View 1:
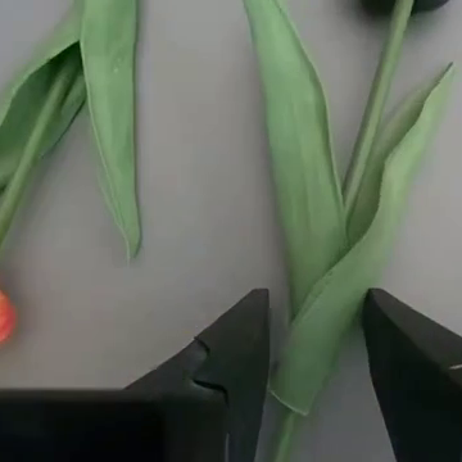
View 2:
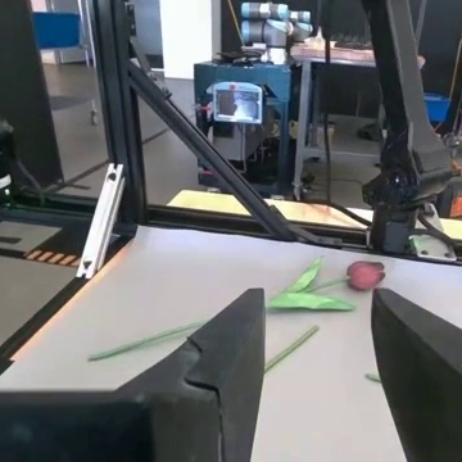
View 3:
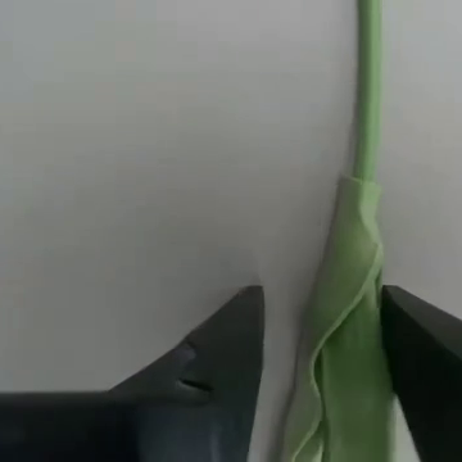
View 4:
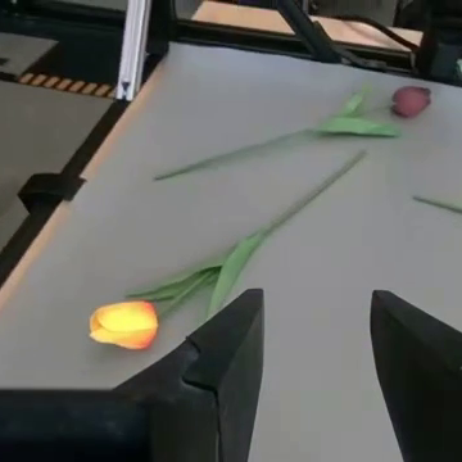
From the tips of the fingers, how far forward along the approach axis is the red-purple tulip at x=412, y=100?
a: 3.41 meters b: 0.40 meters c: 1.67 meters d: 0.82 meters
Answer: b
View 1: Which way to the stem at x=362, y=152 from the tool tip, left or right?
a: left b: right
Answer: b
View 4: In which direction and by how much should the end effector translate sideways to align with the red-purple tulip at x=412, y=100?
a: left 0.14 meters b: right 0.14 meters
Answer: b
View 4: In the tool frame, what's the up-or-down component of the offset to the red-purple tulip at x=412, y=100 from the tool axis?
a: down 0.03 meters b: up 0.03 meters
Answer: b
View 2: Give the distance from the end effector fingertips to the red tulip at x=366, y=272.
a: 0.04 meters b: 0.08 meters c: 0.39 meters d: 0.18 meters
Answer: c
